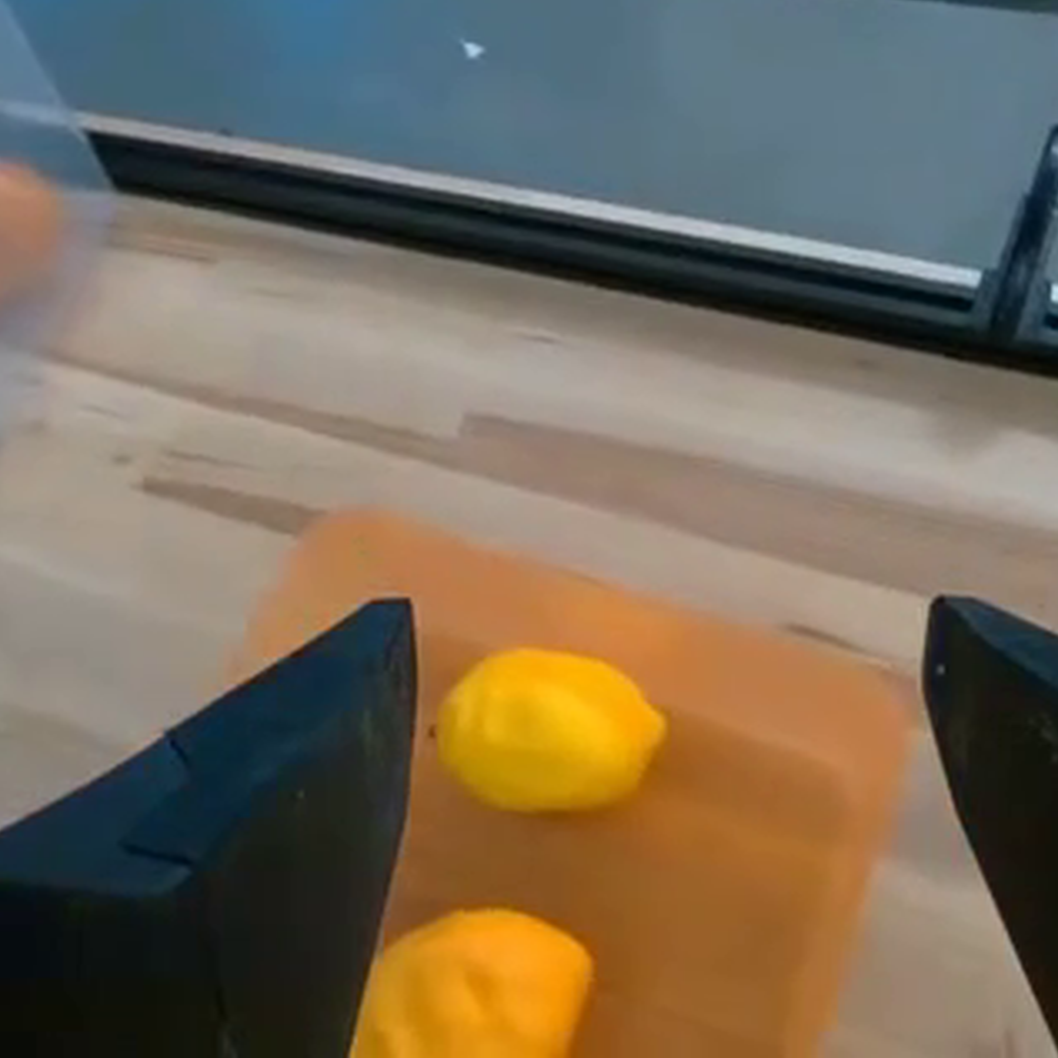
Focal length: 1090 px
The real width of the yellow lemon at pixel [552, 729] is roughly 4.5 cm.
End to end, the yellow lemon at pixel [552, 729] spans about 6.8 cm.
